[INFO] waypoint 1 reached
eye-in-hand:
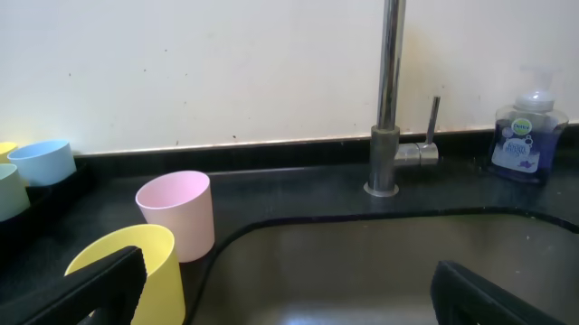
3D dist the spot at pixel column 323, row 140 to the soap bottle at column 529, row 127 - 11 in
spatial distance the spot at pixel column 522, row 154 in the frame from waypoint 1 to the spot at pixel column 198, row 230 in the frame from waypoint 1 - 17 in
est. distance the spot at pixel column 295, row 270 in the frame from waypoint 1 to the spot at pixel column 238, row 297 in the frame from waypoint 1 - 4 in
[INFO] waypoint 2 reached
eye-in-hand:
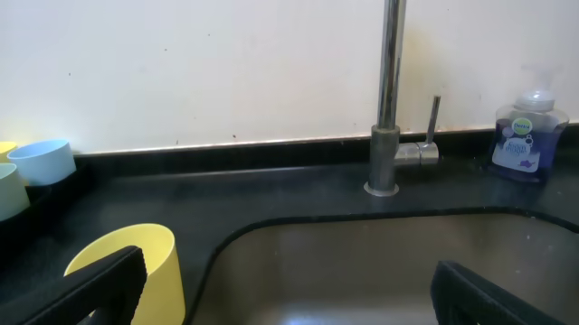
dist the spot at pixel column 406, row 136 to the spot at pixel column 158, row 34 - 16 in
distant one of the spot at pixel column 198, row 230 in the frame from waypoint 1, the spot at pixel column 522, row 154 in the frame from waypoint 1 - The spot at pixel column 522, row 154 in the frame from waypoint 1
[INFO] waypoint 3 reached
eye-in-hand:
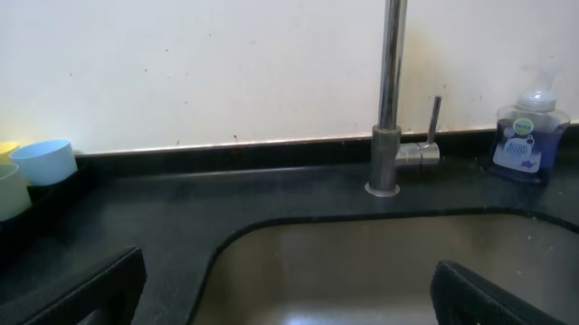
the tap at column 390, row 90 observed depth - 14 in
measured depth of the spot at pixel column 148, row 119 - 19 in
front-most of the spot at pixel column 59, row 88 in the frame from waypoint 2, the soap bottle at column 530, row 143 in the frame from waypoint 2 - The soap bottle at column 530, row 143 in the frame from waypoint 2
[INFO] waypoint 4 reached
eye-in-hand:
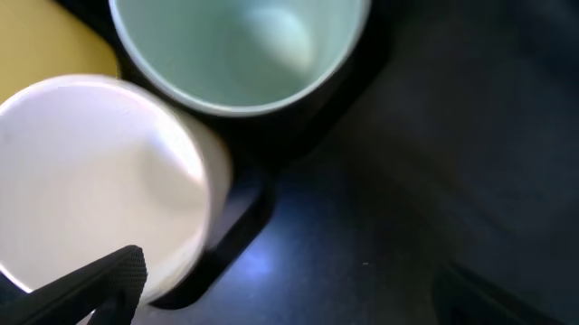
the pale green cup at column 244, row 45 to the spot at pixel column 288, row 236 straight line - 4 in
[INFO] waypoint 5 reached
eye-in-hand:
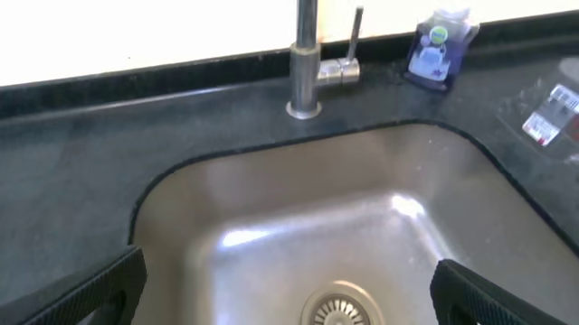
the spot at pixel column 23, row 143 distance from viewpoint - 15 in
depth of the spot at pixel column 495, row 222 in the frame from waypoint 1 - 15 in
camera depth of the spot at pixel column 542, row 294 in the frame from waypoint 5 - 10 in
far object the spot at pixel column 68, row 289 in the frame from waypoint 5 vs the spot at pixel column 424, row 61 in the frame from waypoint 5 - The spot at pixel column 424, row 61 in the frame from waypoint 5
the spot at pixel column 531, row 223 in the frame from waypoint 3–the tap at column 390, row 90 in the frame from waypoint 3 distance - 10 in
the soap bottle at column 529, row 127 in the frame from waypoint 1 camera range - 15 in
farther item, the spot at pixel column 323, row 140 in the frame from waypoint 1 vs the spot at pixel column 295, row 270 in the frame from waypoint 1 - The spot at pixel column 323, row 140 in the frame from waypoint 1
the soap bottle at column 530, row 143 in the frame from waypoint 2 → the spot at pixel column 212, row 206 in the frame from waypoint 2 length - 17 in
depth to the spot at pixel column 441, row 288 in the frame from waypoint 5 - 4 in
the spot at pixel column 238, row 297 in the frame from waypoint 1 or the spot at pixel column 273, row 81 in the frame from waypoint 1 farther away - The spot at pixel column 273, row 81 in the frame from waypoint 1
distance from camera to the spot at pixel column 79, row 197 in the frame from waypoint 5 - 13 in
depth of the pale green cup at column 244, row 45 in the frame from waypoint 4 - 6 in
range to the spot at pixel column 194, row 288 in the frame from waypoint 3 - 12 in
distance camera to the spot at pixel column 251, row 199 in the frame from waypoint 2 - 17 in
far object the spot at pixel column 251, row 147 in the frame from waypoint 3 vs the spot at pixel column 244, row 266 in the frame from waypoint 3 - The spot at pixel column 251, row 147 in the frame from waypoint 3
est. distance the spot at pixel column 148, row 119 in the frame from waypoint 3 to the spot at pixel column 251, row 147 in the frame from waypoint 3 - 7 in
